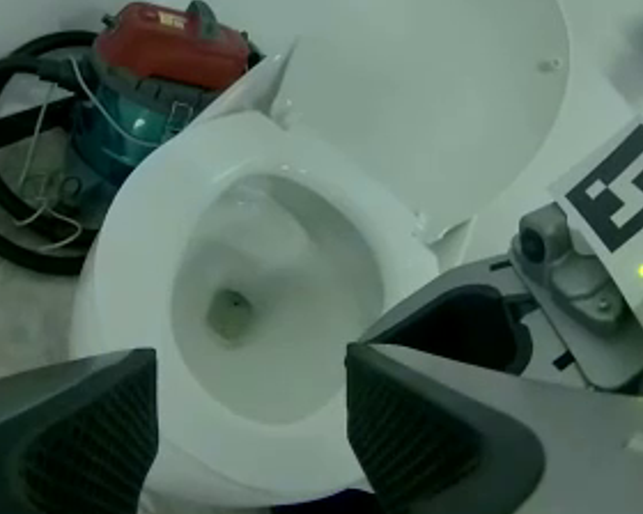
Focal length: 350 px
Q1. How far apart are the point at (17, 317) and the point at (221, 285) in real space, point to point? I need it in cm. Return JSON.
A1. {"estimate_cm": 36.9}

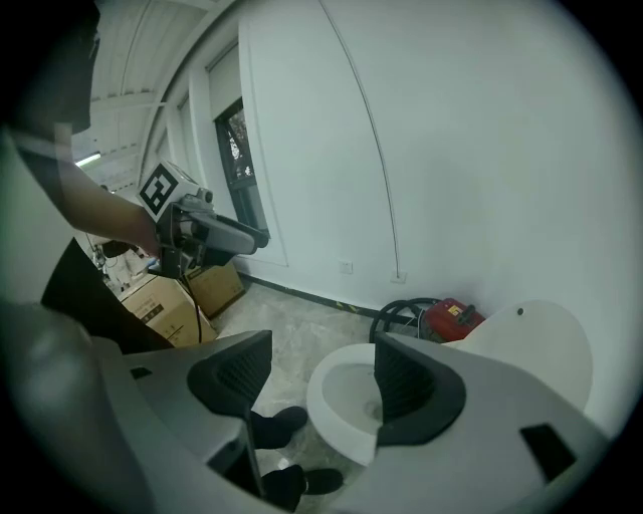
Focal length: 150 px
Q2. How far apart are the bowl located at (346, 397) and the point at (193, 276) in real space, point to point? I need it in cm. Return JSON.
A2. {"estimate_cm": 135.0}

